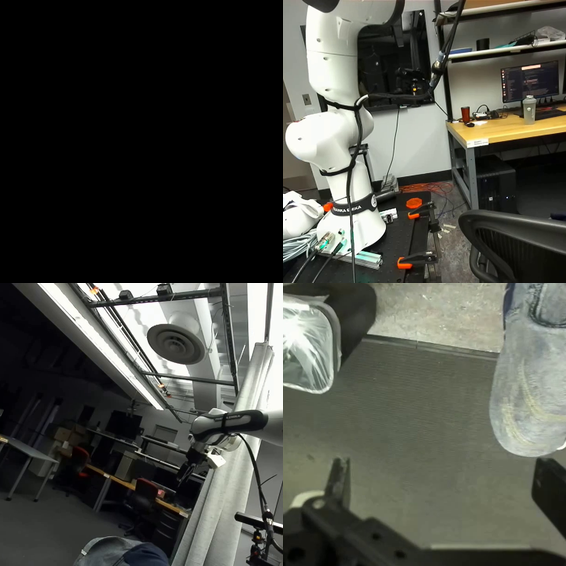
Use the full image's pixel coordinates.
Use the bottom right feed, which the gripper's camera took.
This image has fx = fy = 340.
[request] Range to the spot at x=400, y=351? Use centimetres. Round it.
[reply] 147 cm.
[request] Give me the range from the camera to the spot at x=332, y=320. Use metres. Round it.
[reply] 0.96 m.
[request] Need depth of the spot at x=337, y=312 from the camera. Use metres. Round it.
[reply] 1.02 m.
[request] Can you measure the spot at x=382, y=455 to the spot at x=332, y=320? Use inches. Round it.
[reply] 38 in.
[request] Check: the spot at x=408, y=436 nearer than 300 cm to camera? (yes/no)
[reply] Yes.
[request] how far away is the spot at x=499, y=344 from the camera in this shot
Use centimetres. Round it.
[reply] 136 cm.
